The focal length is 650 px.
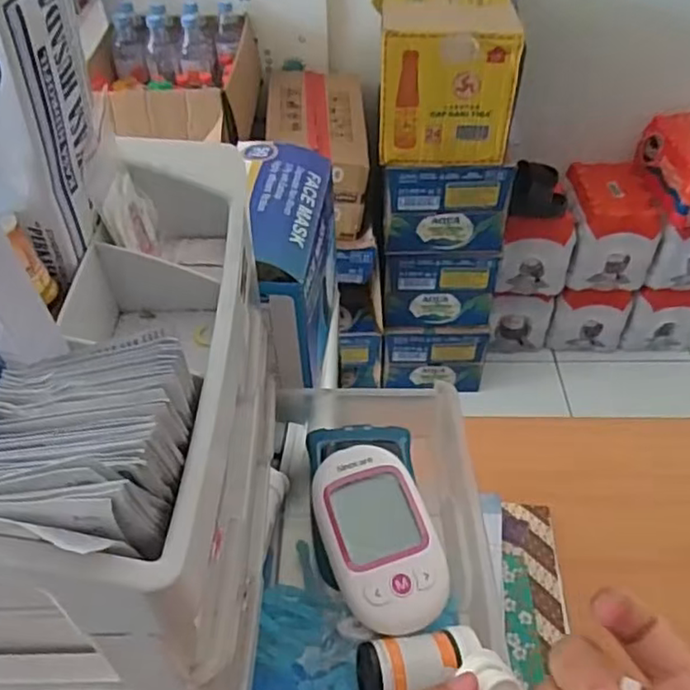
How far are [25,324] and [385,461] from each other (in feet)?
0.686

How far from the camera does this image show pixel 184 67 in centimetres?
146.0

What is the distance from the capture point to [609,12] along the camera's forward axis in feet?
7.072

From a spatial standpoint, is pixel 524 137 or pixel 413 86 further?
pixel 524 137

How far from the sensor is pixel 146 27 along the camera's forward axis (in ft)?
4.722

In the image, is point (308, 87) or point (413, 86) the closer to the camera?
point (413, 86)

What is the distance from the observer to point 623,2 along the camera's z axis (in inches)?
83.44

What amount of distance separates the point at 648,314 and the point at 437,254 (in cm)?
70.3

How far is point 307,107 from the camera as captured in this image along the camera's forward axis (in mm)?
1466

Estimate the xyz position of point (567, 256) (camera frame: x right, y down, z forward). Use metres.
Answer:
(0.559, -0.223, 1.625)

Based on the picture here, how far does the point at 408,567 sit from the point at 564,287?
1.529m

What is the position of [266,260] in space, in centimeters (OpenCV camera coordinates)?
(-4.4, -4.7, 36.3)

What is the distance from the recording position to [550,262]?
5.359 feet

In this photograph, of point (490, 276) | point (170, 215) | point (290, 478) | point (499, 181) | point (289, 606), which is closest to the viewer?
point (170, 215)

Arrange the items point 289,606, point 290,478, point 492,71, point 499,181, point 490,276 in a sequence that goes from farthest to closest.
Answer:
point 490,276, point 499,181, point 492,71, point 290,478, point 289,606

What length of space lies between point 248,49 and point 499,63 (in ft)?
1.848

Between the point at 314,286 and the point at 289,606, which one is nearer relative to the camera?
the point at 289,606

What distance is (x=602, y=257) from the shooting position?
1.654 metres

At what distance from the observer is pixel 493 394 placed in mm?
1778

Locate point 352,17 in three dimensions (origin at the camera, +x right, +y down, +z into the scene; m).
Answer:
(0.019, -0.788, 1.556)

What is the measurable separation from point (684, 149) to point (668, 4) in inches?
31.91

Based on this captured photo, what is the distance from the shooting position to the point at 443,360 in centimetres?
166.3

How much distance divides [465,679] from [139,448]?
0.142 meters
